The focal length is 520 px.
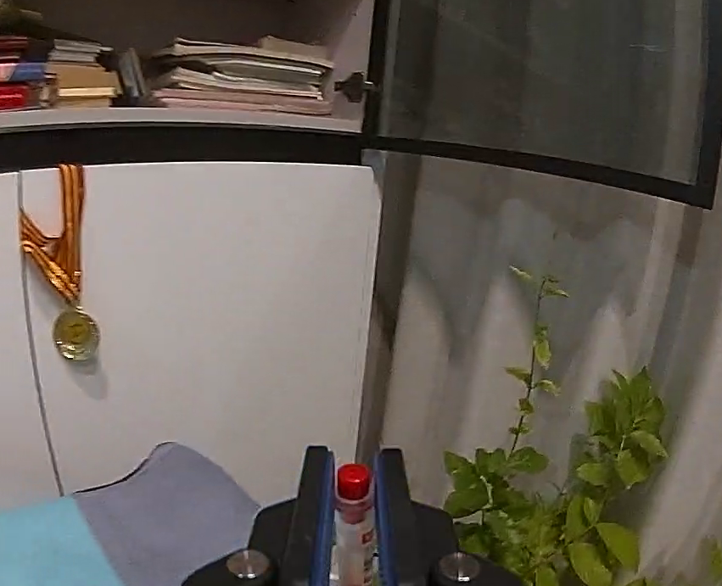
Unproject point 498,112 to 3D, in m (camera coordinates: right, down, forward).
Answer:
(0.189, -0.252, 0.674)

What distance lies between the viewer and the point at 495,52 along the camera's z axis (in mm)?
671

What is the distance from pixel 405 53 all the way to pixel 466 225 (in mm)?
295

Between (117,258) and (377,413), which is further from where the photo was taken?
(377,413)

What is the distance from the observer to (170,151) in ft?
1.994

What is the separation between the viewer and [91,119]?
52.5 centimetres

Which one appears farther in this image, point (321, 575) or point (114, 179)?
point (114, 179)

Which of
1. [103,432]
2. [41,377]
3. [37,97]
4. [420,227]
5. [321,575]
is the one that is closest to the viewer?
[321,575]

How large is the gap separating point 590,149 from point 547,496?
49.3 centimetres

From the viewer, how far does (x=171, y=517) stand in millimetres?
433

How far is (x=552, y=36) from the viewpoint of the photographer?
0.596m

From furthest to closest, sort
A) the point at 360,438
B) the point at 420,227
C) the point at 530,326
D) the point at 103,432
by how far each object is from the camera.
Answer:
the point at 360,438
the point at 420,227
the point at 530,326
the point at 103,432

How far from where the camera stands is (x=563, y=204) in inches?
26.43

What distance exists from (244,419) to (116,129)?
45.7 centimetres

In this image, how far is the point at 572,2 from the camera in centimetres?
56.2

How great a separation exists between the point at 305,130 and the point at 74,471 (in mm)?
579

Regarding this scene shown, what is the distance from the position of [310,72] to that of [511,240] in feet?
1.385

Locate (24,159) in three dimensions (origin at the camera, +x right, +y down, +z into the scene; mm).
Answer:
(-380, -159, 488)

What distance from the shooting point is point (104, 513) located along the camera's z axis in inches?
16.50

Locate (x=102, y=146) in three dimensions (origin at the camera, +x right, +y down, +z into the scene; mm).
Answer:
(-305, -179, 548)

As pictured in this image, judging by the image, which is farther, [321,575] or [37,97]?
[37,97]

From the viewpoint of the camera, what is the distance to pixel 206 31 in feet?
2.727

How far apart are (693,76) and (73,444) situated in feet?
2.872
